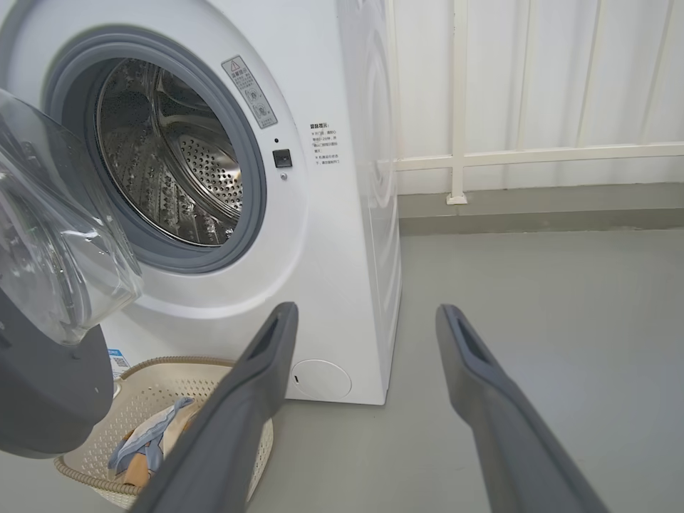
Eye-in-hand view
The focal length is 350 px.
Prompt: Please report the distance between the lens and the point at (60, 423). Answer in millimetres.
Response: The camera sees the point at (60, 423) at a depth of 268 millimetres.

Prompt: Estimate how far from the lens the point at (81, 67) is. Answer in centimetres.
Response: The point at (81, 67) appears at a camera distance of 42.8 centimetres.

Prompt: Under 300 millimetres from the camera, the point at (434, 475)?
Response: no

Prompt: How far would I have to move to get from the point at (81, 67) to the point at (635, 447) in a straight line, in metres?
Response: A string stretched from the point at (81, 67) to the point at (635, 447) would measure 0.914 metres.

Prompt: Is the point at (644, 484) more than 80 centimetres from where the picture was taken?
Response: no

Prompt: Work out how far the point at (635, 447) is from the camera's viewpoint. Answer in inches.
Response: In camera coordinates, the point at (635, 447) has a depth of 19.4 inches.

